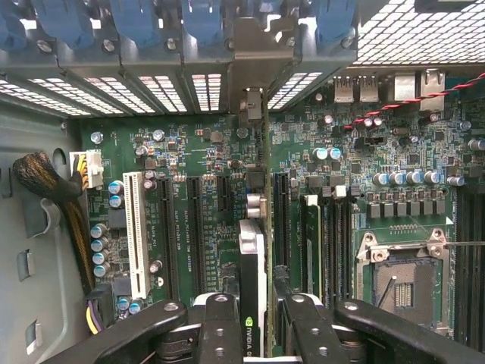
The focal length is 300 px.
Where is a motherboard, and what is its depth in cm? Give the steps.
Position in the image: (364, 187)
Endpoints: (87, 194), (456, 213)
Size in the image = √((456 − 87)² + (213 − 194)²) = 369 px
Real size ≈ 27.7 cm
Distance = focal length × real size ÷ size in the image = 300 × 27.7 ÷ 369 = 22.5 cm
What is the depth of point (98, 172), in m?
0.195
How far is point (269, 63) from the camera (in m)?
0.107
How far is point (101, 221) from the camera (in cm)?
20.9
